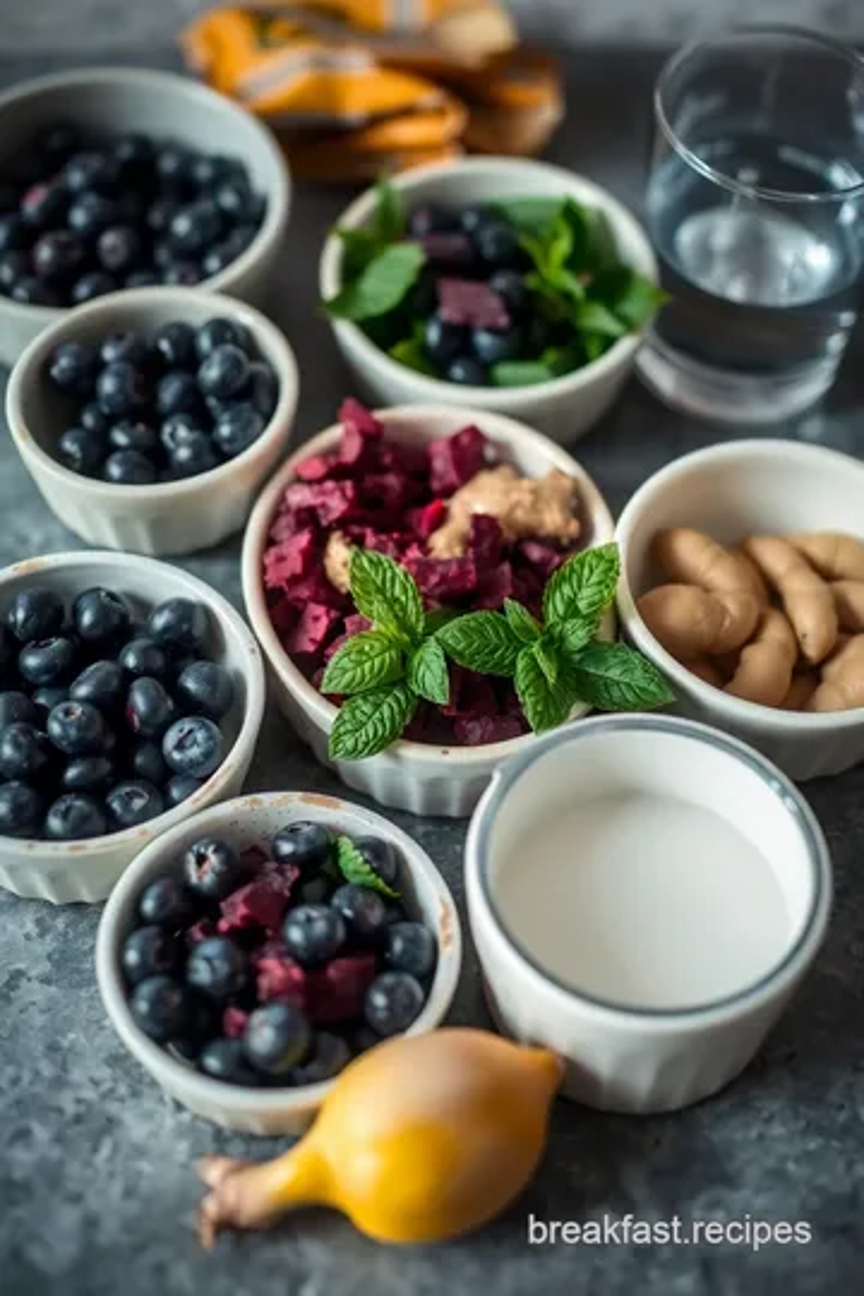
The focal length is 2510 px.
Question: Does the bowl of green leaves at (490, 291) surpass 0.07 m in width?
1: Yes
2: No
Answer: 1

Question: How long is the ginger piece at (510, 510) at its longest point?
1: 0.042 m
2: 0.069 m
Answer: 1

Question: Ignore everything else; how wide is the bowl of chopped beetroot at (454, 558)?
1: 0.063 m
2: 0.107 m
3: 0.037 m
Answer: 2

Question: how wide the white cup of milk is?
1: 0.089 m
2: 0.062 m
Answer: 1

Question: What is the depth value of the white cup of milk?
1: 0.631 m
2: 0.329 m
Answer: 1

